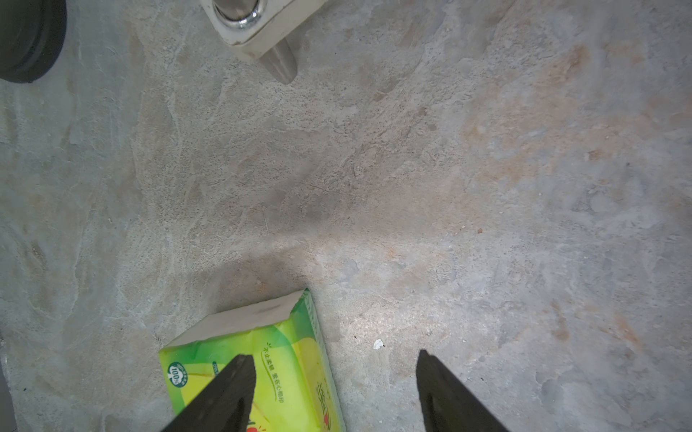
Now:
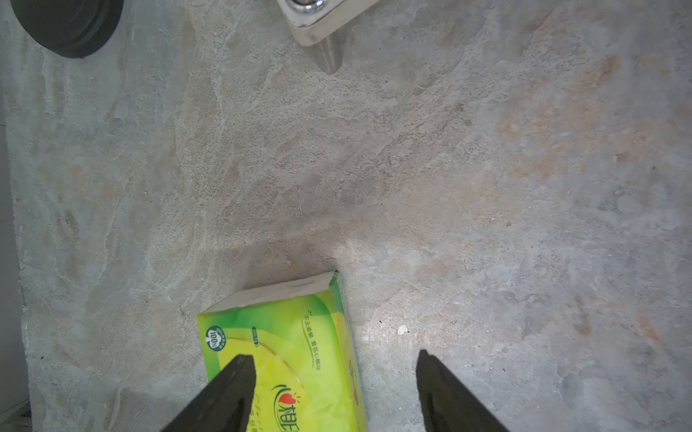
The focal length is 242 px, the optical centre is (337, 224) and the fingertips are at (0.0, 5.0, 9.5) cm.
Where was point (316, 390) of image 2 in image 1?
[281, 423]
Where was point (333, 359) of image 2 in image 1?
[297, 389]
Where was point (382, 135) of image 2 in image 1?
[344, 146]
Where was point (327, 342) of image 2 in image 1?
[289, 373]
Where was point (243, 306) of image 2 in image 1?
[204, 339]
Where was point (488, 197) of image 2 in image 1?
[457, 204]
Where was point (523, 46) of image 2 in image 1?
[486, 41]
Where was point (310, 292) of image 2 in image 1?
[270, 321]
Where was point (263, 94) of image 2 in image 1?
[219, 110]
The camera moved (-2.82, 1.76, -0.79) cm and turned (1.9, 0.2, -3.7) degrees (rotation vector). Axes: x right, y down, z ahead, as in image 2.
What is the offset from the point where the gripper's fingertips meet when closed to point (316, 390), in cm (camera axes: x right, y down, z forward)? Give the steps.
Match in image 1: (281, 423)
Lens distortion: small
Without the rotation = (281, 423) rotated by (-1.9, -0.2, 3.7) degrees = (265, 433)
Shift in x = 265 − 316 = -51 px
Pixels from centre = 265 − 337 = -72 px
Depth = (focal length × move right − pixels from centre × move ahead) / shift = (242 × (-2.82) − (-72) × (-0.79)) / (-51) = (-682.44 − 56.88) / (-51) = -739.32 / (-51) = 14.5 cm
Right of the camera ≈ -1.3 cm
Down from the camera ≈ 9.3 cm
From the fingertips = (right, down, depth) − fingertips = (-1.3, 9.3, 14.5) − (0.0, 5.0, 9.5) = (-1.3, 4.3, 5.0) cm
Between the fingers? no
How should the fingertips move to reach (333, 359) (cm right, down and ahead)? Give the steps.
Match in image 1: (297, 389)
Lens distortion: small
Without the rotation = (297, 389) rotated by (-1.9, -0.2, 3.7) degrees = (284, 398)
Shift in x = 284 − 333 = -49 px
Pixels from centre = 284 − 337 = -53 px
Depth = (focal length × move right − pixels from centre × move ahead) / shift = (242 × (-2.82) − (-53) × (-0.79)) / (-49) = (-682.44 − 41.87) / (-49) = -724.31 / (-49) = 14.8 cm
Right of the camera ≈ -0.2 cm
Down from the camera ≈ 7.7 cm
From the fingertips = (right, down, depth) − fingertips = (-0.2, 7.7, 14.8) − (0.0, 5.0, 9.5) = (-0.2, 2.7, 5.3) cm
Between the fingers? no
